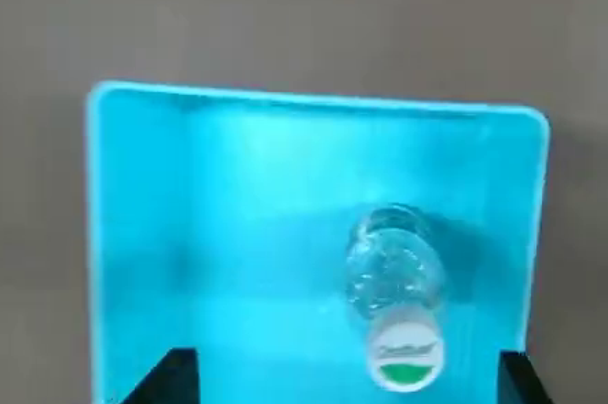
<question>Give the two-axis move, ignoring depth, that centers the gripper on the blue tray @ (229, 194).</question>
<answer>10.4 centimeters to the left, then 1.6 centimeters up</answer>
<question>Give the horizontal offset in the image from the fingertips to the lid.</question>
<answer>1.8 centimeters to the right</answer>
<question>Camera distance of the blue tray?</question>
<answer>38.5 centimeters</answer>
